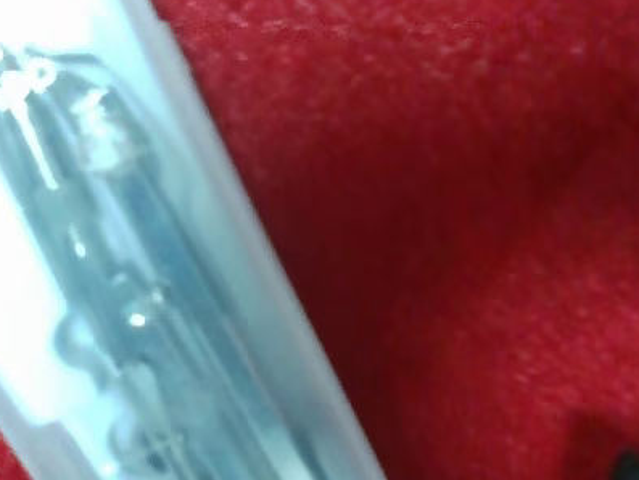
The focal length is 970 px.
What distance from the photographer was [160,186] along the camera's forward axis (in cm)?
10.1

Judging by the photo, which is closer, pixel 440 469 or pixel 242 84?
pixel 242 84

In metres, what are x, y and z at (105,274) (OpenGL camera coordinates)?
(-0.023, -0.004, -0.103)

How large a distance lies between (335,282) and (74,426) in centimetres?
3.6

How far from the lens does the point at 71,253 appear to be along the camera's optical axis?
10.2cm

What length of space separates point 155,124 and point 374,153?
0.095 ft

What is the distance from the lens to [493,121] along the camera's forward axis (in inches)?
4.70

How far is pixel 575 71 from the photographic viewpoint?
0.120 meters

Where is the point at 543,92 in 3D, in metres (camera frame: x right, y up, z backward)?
(0.027, 0.017, -0.120)

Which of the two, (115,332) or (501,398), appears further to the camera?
(501,398)

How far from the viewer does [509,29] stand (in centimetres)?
11.6

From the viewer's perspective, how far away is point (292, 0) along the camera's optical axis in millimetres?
109

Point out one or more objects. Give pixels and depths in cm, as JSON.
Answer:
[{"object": "bar", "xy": [102, 322], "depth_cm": 10.5}]

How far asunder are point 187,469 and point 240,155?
0.122 feet

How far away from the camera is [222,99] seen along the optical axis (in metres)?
0.110

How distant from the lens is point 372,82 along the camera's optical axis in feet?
0.375
